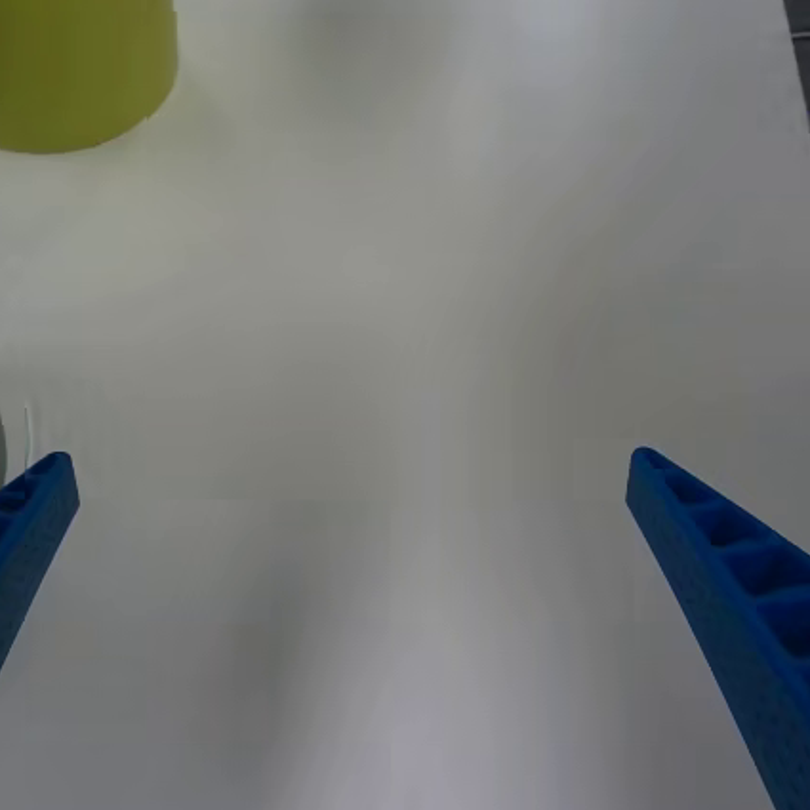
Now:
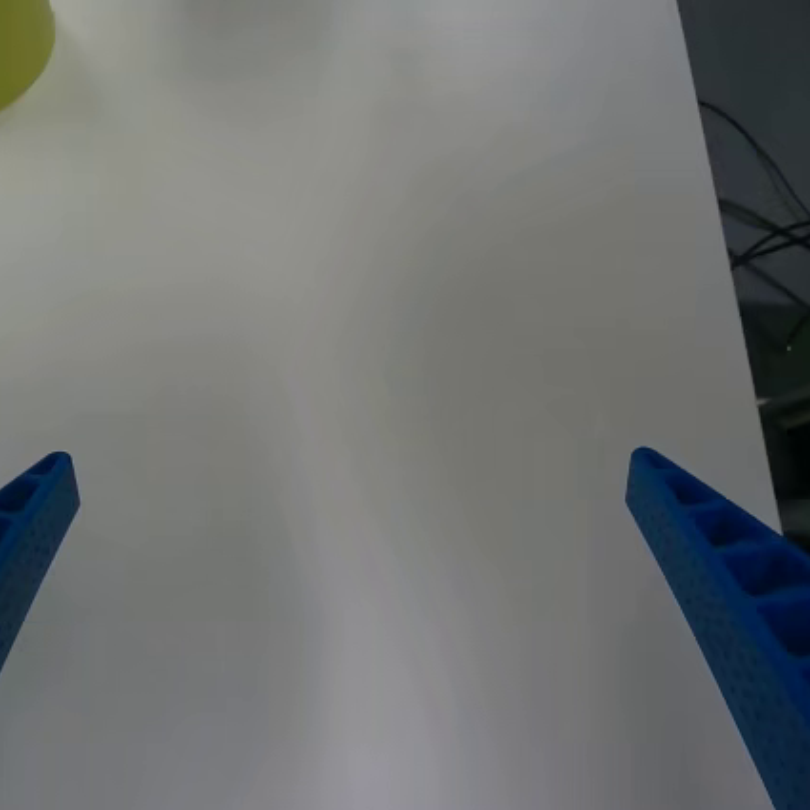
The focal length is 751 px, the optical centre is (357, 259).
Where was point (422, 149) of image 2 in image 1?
[533, 198]
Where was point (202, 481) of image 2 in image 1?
[311, 515]
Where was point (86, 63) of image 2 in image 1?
[207, 91]
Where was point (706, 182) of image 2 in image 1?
out of view
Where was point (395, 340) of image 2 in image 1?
[504, 388]
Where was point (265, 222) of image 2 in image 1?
[378, 260]
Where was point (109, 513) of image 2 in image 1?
[219, 540]
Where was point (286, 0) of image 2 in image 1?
[401, 41]
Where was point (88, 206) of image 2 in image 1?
[206, 232]
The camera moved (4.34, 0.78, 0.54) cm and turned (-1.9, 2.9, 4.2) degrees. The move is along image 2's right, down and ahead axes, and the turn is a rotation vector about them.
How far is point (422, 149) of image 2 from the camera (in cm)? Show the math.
In image 1: (533, 198)
Lens distortion: small
Without the rotation = (533, 198) rotated by (1.9, -2.9, -4.2) degrees = (488, 162)
Shift in x = 488 - 422 = 66 px
Pixels from centre = 488 - 357 = 131 px
Depth = (focal length * move right - pixels from centre * move ahead) / shift = (751 * 4.34 - 131 * 0.54) / 66 = (3259.34 - 70.74) / 66 = 3188.6 / 66 = 48.3 cm
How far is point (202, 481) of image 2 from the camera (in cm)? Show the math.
In image 1: (311, 515)
Lens distortion: small
Without the rotation = (311, 515) rotated by (1.9, -2.9, -4.2) degrees = (291, 492)
Shift in x = 291 - 202 = 89 px
Pixels from centre = 291 - 357 = -66 px
Depth = (focal length * move right - pixels from centre * move ahead) / shift = (751 * 4.34 - (-66) * 0.54) / 89 = (3259.34 - (-35.64)) / 89 = 3294.98 / 89 = 37.0 cm
